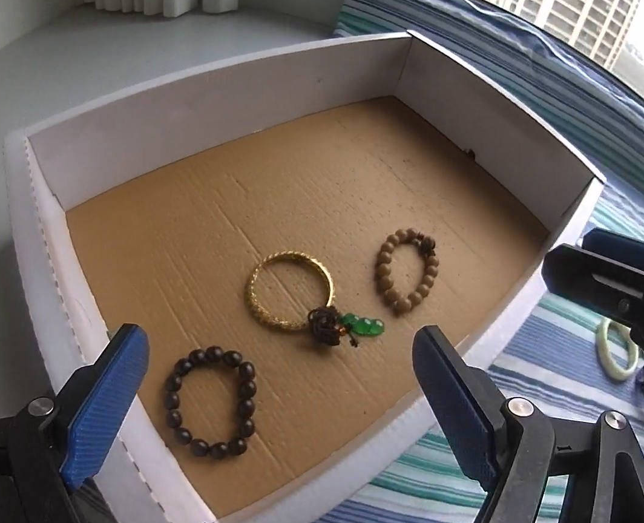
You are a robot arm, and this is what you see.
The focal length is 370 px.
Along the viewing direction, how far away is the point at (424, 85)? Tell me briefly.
Roughly 45 cm from the viewpoint.
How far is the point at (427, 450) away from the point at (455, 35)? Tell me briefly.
About 62 cm.
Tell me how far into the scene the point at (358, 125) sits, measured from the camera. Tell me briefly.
Close to 44 cm.
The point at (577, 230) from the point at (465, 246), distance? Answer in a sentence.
My estimate is 12 cm.
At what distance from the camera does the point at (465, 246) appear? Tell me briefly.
Around 36 cm.
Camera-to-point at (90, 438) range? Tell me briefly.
Looks like 7 cm.
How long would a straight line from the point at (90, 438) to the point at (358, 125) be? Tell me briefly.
Approximately 43 cm.
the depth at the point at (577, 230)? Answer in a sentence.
The point at (577, 230) sits about 26 cm away.
